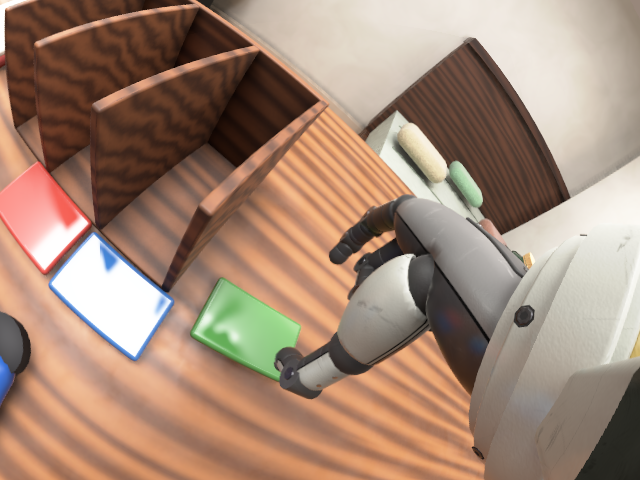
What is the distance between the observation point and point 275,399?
214mm

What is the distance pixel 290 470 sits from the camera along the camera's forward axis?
0.19 metres

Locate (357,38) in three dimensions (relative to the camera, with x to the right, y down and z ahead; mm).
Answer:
(279, -1499, 1697)

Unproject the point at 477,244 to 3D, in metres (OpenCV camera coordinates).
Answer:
(0.042, 0.001, 0.067)

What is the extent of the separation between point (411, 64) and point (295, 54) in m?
0.93

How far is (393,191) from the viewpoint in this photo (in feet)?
1.63

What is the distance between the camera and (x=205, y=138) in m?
0.26

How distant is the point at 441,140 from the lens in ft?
5.86

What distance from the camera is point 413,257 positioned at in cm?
8.4

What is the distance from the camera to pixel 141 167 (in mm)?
174

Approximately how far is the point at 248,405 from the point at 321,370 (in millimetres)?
148

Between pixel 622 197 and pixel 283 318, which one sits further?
pixel 622 197

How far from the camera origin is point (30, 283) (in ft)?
0.41

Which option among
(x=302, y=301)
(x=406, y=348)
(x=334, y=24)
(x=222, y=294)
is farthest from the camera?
(x=334, y=24)

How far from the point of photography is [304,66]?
6.494 feet

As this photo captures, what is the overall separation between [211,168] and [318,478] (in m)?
0.33

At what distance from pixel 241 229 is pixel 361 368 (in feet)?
0.68

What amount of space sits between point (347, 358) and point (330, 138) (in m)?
0.41

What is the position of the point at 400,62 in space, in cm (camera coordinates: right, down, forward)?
(59.5, -131.1, 172.3)

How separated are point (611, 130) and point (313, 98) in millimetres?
2711

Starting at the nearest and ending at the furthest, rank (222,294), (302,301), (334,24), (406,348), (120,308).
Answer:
(120,308)
(222,294)
(302,301)
(406,348)
(334,24)

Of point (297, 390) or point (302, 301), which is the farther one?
point (302, 301)

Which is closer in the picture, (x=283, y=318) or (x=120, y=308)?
(x=120, y=308)
